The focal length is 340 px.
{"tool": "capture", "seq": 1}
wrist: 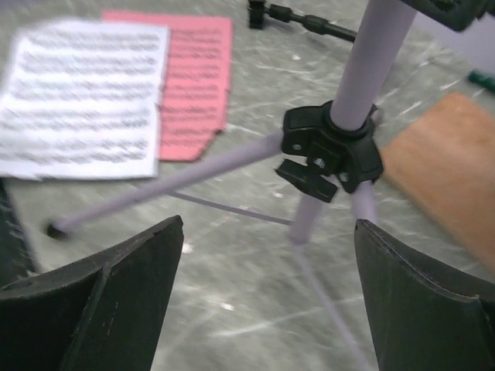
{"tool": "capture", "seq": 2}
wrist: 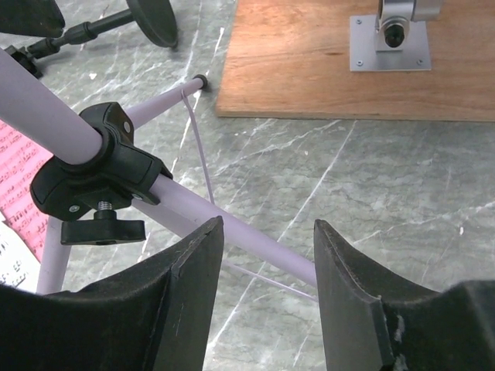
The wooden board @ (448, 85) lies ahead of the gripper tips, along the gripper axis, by 27.2 cm.
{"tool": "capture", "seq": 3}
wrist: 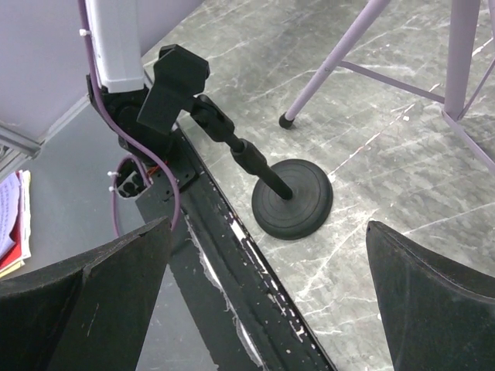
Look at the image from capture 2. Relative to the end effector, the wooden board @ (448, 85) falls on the right.
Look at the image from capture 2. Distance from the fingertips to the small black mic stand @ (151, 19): 40.7 cm.
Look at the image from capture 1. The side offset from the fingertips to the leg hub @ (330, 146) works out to 3.3 cm right.
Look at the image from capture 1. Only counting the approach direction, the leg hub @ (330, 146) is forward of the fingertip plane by 5.0 cm.
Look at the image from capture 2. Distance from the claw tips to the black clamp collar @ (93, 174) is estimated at 8.2 cm.
